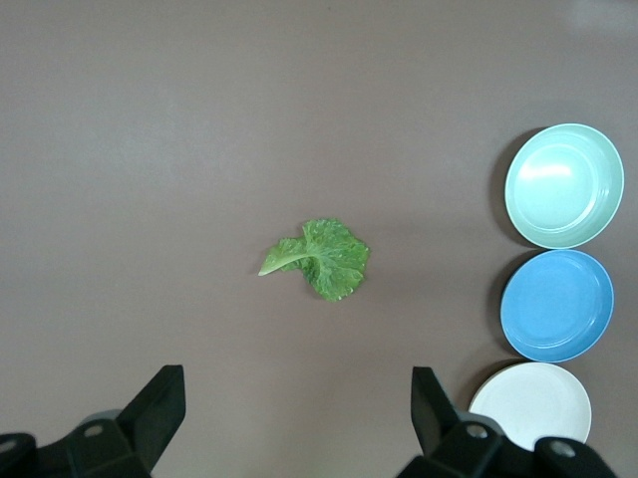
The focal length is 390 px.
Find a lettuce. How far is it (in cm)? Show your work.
Position in the image: (319, 258)
Endpoints: (279, 240), (364, 272)
Size in the image = √((364 - 279)² + (272 - 240)²) = 91 px
Real size ≈ 14.3 cm
Depth = focal length × real size / size in the image = 390 × 14.3 / 91 = 61.3 cm
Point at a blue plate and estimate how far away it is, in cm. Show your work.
Position in the image: (557, 304)
Endpoints: (500, 305), (613, 305)
Size in the image = 613 - 500 = 113 px
Real size ≈ 19.9 cm
Depth = focal length × real size / size in the image = 390 × 19.9 / 113 = 68.7 cm
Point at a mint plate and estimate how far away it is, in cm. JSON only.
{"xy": [562, 186], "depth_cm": 62.6}
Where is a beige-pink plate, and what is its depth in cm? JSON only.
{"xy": [530, 404], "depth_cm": 68.7}
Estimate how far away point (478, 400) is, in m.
0.674
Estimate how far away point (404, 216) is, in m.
0.626
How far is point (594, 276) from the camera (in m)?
0.649
